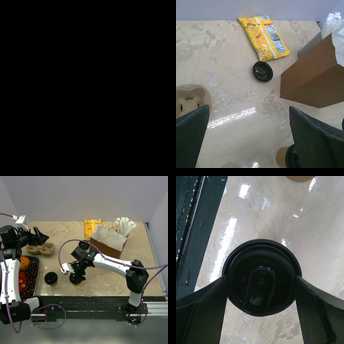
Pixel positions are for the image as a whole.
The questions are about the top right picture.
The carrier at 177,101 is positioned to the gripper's left.
